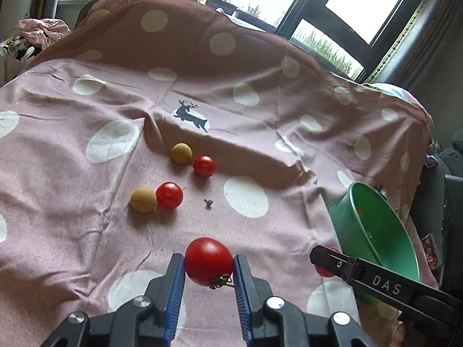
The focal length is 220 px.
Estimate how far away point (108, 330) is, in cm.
6.5
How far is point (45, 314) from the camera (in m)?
0.110
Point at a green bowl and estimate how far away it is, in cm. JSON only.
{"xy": [358, 235], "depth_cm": 22.1}
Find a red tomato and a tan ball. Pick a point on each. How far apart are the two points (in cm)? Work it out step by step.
Red tomato: at (170, 195), depth: about 21.6 cm
Tan ball: at (142, 200), depth: about 20.1 cm
Gap in the image plane: about 2.5 cm
Depth gap = 21.6 - 20.1 = 1.5 cm
Total distance = sqrt(gap in the image plane^2 + depth gap^2) = sqrt(2.5^2 + 1.5^2) = 2.9 cm
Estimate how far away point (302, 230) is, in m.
0.275
